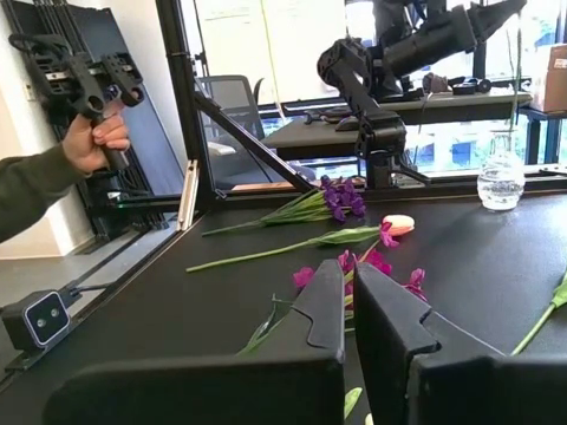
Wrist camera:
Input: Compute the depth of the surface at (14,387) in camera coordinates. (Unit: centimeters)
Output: Roughly 37.7 cm
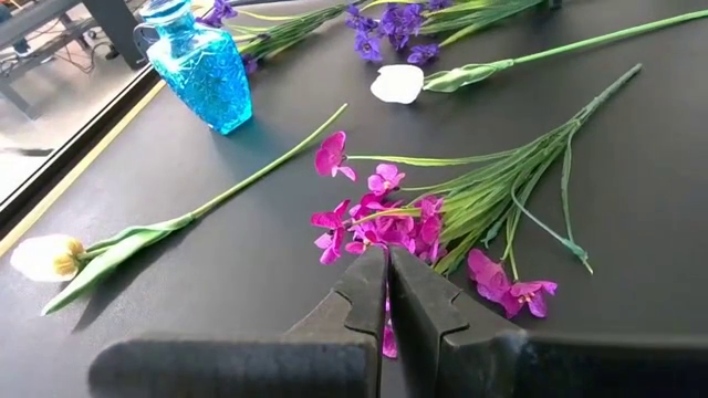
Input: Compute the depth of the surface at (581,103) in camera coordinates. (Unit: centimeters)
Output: Roughly 31.3 cm
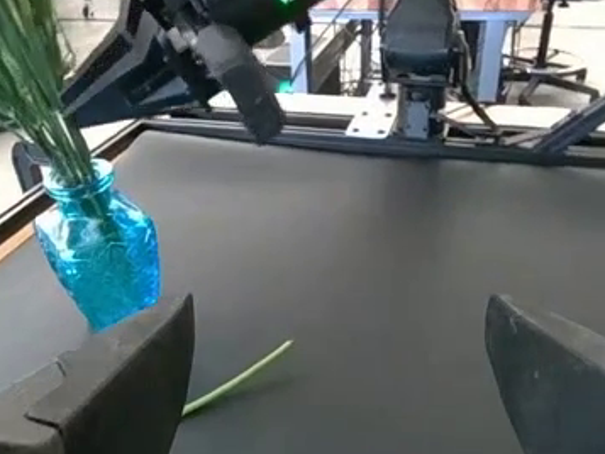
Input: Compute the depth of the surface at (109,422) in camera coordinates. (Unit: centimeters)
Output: Roughly 6.7 cm
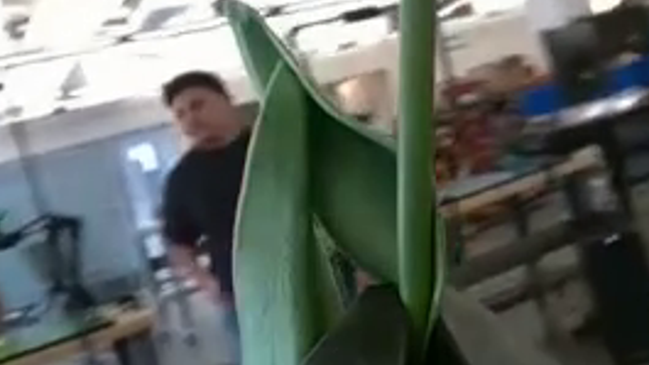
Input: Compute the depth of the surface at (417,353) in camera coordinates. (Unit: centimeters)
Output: Roughly 9.0 cm
